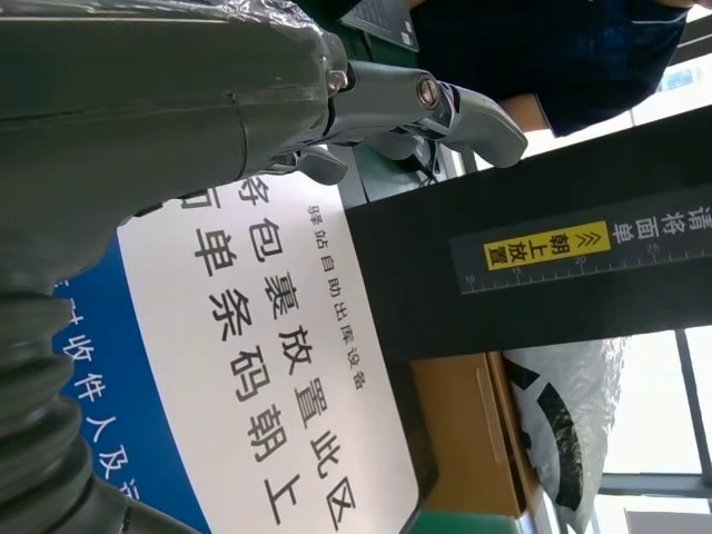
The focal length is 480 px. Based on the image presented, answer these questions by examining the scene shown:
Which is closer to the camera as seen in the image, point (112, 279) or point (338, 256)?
point (112, 279)

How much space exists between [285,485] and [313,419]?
0.150 feet

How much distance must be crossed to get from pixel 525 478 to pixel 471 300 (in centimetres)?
18.8

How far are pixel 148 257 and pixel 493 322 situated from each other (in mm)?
244

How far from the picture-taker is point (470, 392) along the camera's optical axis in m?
0.44

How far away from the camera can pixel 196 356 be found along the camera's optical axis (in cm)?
26.1

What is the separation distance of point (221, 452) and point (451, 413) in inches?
9.85

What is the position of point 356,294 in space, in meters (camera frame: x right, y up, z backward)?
(0.001, -0.023, -0.403)

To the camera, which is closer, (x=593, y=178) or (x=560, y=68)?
(x=593, y=178)

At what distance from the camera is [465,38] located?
2.824ft

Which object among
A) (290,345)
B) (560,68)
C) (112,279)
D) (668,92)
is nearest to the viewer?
(112,279)

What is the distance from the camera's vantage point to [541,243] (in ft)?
1.09

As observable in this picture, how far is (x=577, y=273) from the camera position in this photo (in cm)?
32.5

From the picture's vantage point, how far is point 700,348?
6.848ft

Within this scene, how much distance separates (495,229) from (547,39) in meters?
0.62

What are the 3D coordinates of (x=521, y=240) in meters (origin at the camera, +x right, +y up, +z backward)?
(0.120, 0.019, -0.339)

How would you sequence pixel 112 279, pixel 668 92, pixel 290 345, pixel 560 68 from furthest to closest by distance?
pixel 668 92 → pixel 560 68 → pixel 290 345 → pixel 112 279

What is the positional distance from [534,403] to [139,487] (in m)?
0.32

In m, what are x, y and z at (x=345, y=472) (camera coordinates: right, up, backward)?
(-0.007, -0.147, -0.346)

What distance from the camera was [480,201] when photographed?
348 mm

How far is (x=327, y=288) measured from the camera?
0.37m

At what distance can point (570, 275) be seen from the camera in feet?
1.08

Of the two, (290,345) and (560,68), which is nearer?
(290,345)
